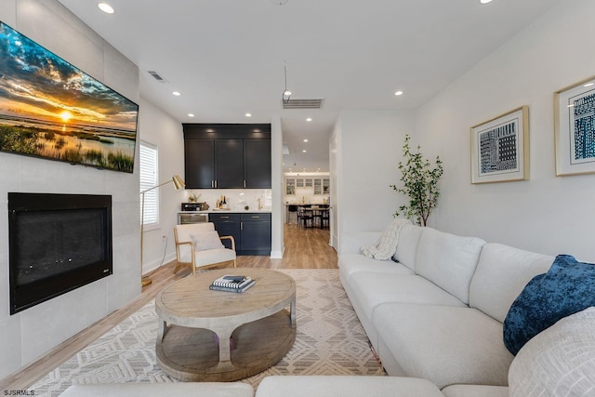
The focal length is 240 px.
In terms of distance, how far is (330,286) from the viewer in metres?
3.16

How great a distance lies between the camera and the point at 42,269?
1.85 m

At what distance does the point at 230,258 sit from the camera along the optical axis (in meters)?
3.62

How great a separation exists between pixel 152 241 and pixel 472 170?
4.83m

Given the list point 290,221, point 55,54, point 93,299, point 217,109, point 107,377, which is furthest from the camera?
point 290,221

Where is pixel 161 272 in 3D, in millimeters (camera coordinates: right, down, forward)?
(-2161, 1180, 3842)

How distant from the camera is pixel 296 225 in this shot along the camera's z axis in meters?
10.7

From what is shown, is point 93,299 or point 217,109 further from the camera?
point 217,109

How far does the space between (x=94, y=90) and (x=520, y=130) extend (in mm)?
4008

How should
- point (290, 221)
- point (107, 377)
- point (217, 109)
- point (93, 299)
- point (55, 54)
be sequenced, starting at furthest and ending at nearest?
1. point (290, 221)
2. point (217, 109)
3. point (93, 299)
4. point (55, 54)
5. point (107, 377)

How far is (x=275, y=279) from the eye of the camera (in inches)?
85.8

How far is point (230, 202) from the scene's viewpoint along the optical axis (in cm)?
549

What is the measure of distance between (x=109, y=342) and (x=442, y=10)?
153 inches

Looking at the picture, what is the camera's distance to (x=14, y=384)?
155cm

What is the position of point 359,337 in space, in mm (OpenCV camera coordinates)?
(518, 1161, 2029)

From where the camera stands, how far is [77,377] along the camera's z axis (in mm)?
1589

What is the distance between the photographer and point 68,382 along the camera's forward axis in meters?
1.54

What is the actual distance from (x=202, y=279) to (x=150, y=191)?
8.70 ft

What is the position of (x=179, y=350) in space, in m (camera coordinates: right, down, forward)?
(-0.85, 1.11, 1.75)

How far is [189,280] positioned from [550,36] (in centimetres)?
373

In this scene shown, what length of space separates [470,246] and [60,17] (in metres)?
3.75

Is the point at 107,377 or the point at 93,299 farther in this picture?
the point at 93,299
